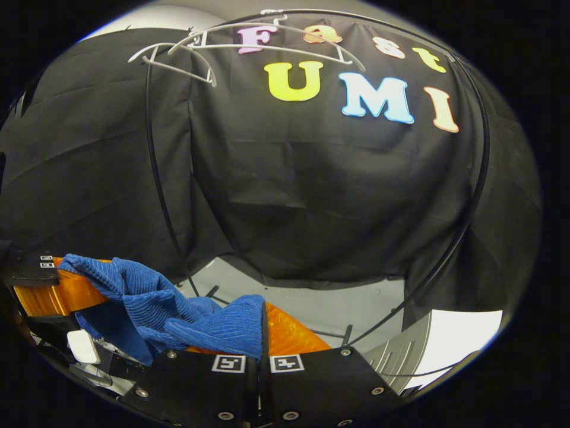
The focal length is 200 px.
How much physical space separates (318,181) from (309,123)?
12.20 inches

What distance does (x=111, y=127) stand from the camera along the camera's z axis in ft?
1.533

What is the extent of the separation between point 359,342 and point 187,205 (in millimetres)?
1256

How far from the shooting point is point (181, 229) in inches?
37.73

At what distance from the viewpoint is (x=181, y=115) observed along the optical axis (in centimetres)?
80.2

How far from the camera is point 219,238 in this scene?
3.821ft

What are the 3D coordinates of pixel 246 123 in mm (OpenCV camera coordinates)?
(-178, -520, 854)

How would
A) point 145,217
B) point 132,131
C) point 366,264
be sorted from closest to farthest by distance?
point 132,131, point 145,217, point 366,264

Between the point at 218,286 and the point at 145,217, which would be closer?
the point at 145,217

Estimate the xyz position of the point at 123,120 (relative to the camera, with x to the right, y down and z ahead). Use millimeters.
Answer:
(-681, -484, 503)

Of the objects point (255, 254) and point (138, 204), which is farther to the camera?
point (255, 254)

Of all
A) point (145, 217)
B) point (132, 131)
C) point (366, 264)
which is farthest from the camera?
point (366, 264)

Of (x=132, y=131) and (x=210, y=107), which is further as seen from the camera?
(x=210, y=107)

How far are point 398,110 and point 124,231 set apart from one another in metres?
1.432

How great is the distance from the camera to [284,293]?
1013 millimetres

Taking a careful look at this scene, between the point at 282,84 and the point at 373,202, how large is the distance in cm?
78.5

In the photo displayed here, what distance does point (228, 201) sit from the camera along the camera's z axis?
99.5 centimetres

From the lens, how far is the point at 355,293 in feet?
3.306

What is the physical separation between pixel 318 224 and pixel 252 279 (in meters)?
0.564

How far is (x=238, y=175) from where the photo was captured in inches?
37.54

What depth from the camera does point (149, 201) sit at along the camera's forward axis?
0.763 meters

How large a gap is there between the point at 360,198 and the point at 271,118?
59.7 centimetres

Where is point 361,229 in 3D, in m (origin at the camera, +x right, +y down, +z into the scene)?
(0.381, 0.085, 0.892)
